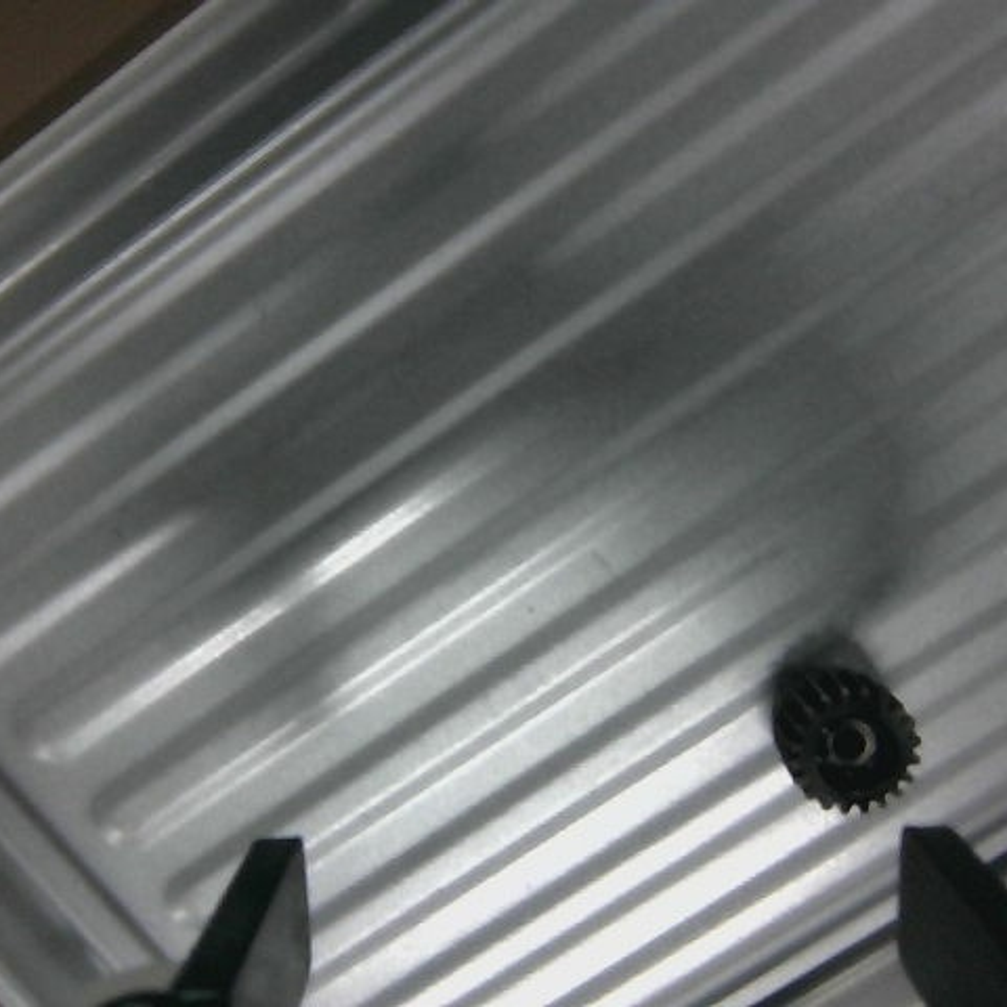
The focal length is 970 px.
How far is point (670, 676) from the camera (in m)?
0.163
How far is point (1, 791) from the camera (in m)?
0.165
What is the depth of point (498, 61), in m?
0.143
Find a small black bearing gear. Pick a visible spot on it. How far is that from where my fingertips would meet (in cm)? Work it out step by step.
Where the fingertips would meet: at (598, 861), depth ≈ 16.0 cm
Small black bearing gear: at (848, 743), depth ≈ 15.7 cm
Forward = object depth - fingertip depth = 15.7 - 16.0 = -0.3 cm
Right of the fingertips ≈ 4.0 cm
Down from the fingertips ≈ -2.0 cm
Distance = √(forward² + right² + down²) = √((-0.3)² + 4.0² + (-2.0)²) = 4.5 cm
